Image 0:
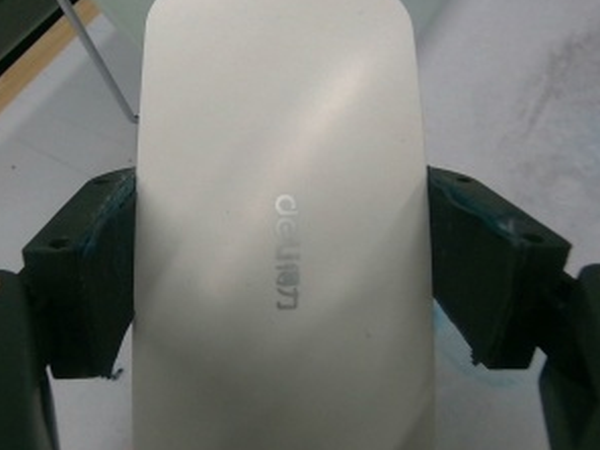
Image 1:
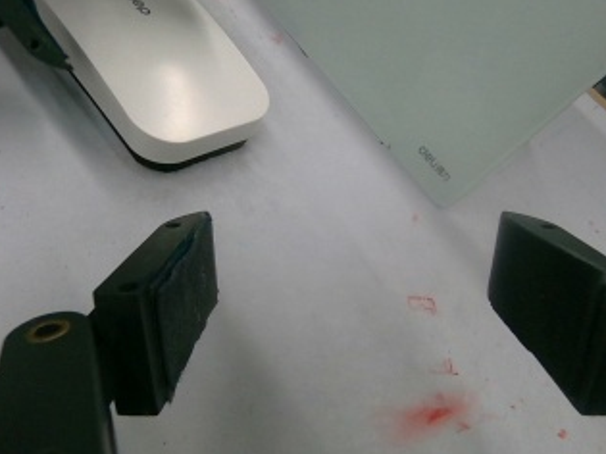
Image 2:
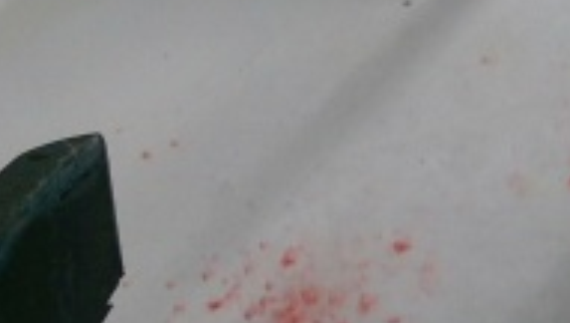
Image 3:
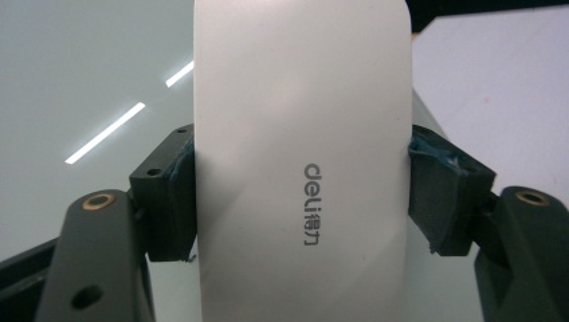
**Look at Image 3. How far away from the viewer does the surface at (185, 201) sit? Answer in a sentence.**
Looking through the camera, the surface at (185, 201) is about 8.4 cm away.

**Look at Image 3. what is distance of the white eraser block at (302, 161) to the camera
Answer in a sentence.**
The white eraser block at (302, 161) is at a depth of 9.3 cm.

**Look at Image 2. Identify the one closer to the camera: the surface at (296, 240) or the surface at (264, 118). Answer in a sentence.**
Comparing the surface at (296, 240) and the surface at (264, 118), the smaller distance from the camera belongs to the surface at (296, 240).

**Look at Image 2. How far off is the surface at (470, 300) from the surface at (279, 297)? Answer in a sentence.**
The distance of the surface at (279, 297) from the surface at (470, 300) is about 5.2 cm.

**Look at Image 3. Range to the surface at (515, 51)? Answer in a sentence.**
The distance between the lens and the surface at (515, 51) is 29.9 cm.

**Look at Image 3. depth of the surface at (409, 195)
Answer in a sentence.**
The distance between the lens and the surface at (409, 195) is 9.6 cm.

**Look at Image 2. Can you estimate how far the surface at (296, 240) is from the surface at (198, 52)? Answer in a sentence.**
distance from the surface at (198, 52) to the surface at (296, 240) is roughly 11.2 cm

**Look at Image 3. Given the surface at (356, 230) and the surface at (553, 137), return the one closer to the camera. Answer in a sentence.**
The nearer to the camera, of the surface at (356, 230) and the surface at (553, 137), is the surface at (356, 230).

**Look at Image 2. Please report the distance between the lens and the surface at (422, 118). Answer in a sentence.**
The range from the camera to the surface at (422, 118) is 19.0 cm.

